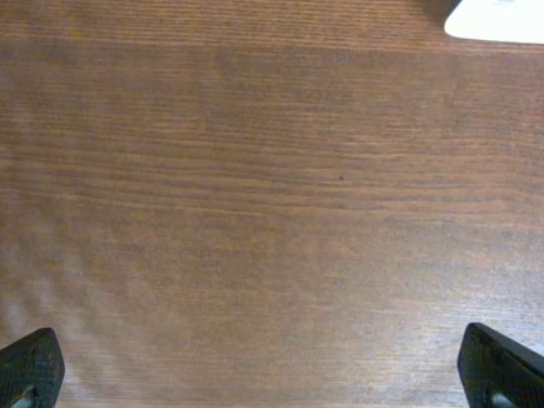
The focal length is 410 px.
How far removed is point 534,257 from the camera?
26.5 cm

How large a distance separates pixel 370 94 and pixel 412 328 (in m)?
0.156

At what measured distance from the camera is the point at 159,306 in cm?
27.5

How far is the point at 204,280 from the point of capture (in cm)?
27.2

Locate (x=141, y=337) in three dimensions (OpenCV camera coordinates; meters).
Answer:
(-0.090, 0.092, 0.277)

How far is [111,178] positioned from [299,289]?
14.4cm

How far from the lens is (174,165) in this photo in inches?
10.37

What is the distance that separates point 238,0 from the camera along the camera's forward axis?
251mm

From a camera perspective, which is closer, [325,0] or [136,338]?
[325,0]

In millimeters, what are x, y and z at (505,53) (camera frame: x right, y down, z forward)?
(144, -93, 251)

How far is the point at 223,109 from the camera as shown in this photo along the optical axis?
0.259 meters

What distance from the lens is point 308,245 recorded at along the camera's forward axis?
0.268 m

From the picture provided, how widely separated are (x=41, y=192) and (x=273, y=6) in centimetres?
19.3

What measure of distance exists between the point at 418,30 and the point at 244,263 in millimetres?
183

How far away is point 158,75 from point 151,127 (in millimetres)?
33

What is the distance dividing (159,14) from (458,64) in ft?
0.620

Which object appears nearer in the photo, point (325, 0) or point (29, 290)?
point (325, 0)

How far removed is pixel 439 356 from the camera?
274 mm

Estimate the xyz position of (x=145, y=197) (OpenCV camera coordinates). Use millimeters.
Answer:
(-83, -4, 266)

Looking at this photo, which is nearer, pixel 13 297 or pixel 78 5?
pixel 78 5

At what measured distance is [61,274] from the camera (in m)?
0.273
